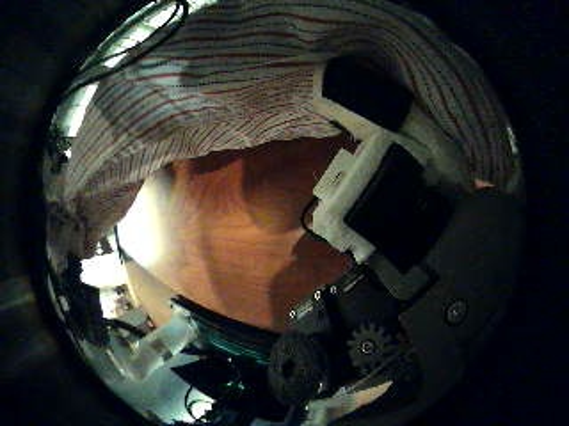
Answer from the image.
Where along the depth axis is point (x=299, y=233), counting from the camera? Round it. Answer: Approx. 13 centimetres.
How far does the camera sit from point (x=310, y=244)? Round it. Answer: Approx. 12 centimetres.
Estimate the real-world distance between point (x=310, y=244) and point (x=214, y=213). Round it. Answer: Approx. 12 centimetres.
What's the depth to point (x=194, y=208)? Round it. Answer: Approx. 17 centimetres.
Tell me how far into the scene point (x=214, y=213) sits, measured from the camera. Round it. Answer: Approx. 16 centimetres.
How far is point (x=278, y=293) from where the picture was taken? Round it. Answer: Approx. 14 centimetres.
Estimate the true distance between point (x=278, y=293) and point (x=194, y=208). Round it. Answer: Approx. 16 centimetres.
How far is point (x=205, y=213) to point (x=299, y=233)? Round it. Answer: Approx. 13 centimetres.
